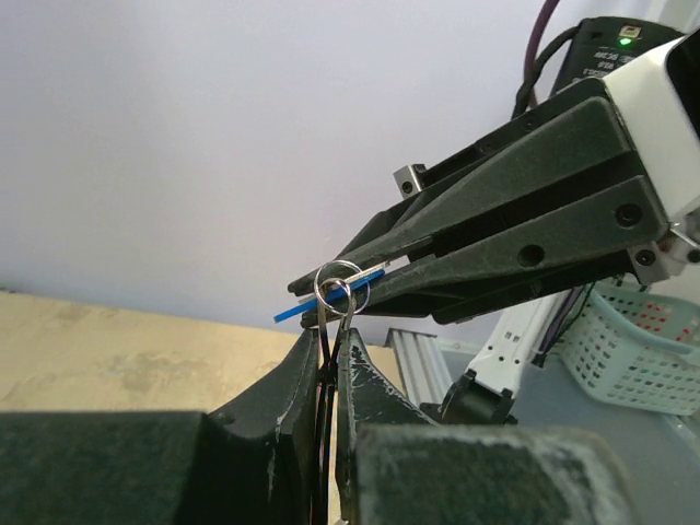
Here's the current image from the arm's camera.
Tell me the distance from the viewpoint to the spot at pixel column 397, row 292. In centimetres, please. 14.3 cm.
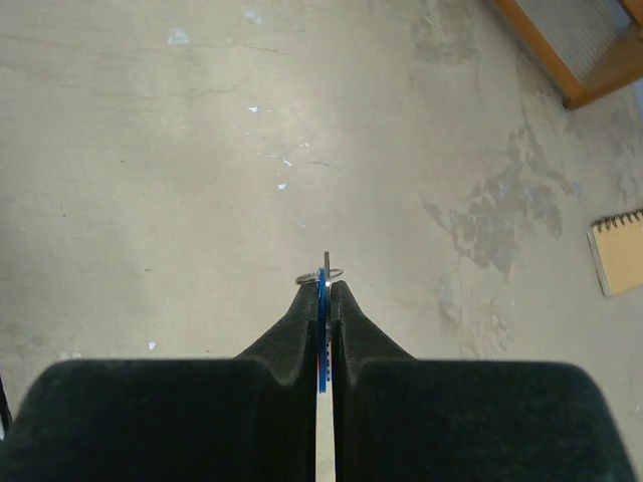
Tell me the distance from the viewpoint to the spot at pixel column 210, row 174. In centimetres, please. 32.7 cm.
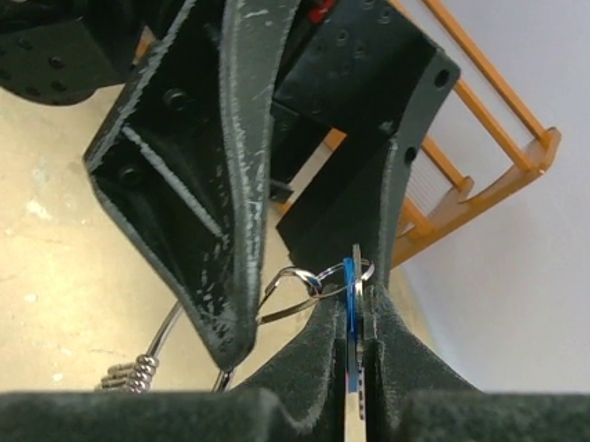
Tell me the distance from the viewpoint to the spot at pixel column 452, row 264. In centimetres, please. 75.6 cm.
